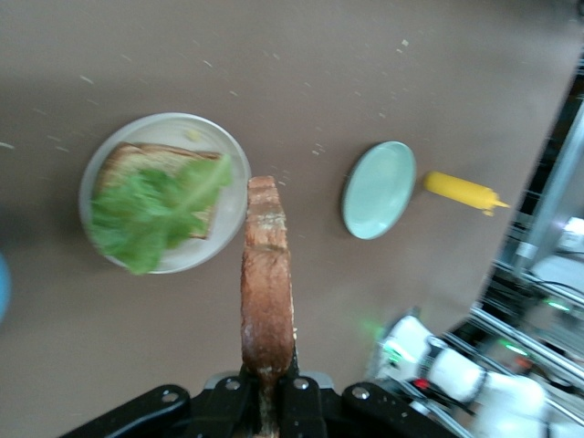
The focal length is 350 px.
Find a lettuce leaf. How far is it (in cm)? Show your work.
Pixel: (142, 216)
Endpoints: (98, 247), (230, 171)
Span in the image = √((230 - 98)² + (247 - 171)²) = 152 px
Real span ≈ 17.7 cm
Distance from the camera = focal length × real span / span in the image = 350 × 17.7 / 152 = 40.8 cm
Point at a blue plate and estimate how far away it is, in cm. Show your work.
Pixel: (378, 192)
Endpoints: (362, 238), (394, 142)
Span in the image = √((394 - 362)² + (238 - 142)²) = 101 px
Real span ≈ 19.4 cm
Distance from the camera = focal length × real span / span in the image = 350 × 19.4 / 101 = 67.2 cm
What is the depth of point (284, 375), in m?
0.13
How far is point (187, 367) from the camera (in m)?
0.57
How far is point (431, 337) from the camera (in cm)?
99.7
